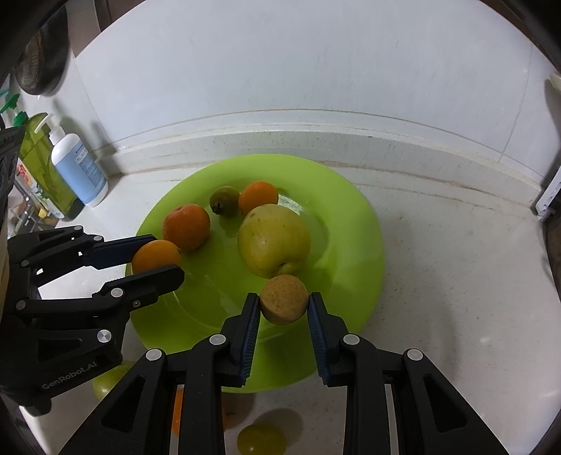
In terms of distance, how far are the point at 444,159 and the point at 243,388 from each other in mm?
289

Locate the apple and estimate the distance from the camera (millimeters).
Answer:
[274,240], 130 millimeters

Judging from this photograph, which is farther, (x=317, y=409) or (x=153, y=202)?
(x=153, y=202)

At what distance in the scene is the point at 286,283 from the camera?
0.376 ft

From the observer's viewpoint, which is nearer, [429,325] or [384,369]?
[384,369]

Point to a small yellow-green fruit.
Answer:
[261,438]

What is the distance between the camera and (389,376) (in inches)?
2.46

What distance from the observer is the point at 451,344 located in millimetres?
118

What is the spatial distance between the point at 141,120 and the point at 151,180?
0.309ft

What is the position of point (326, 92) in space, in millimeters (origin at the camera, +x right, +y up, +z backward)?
(43, 149, -178)

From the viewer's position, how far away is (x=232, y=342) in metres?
0.079

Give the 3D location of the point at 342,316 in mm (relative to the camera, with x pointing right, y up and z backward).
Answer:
(38, -48, -128)

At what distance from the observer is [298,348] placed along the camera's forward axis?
122 mm

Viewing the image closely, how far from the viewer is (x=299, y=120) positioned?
0.207m

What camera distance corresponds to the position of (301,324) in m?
0.133

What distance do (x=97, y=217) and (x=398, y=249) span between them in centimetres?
39.9

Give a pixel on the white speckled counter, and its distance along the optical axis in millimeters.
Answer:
(456, 280), 145 millimeters

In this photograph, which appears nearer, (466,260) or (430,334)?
(430,334)

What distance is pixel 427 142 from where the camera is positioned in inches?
7.19

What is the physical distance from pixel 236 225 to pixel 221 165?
8.0 cm
